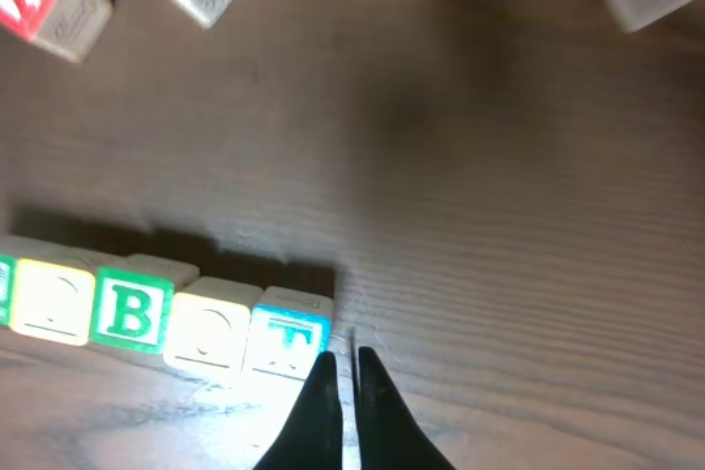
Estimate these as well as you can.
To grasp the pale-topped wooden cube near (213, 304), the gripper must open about 0.030 m.
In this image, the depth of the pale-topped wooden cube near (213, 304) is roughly 0.159 m.
